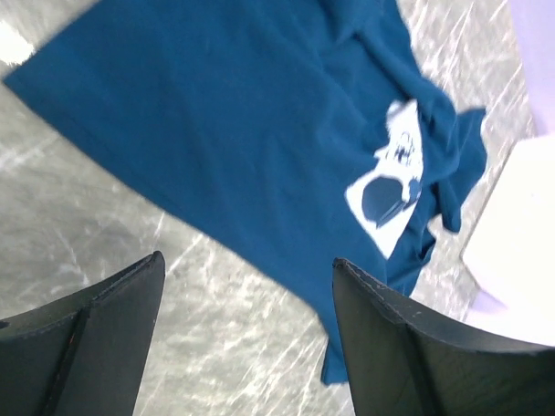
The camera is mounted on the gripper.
Input: Straight-line distance, gripper fingertips to the blue cloth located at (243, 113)? A rough figure will do. Tell me briefly.
Output: approx 18 cm
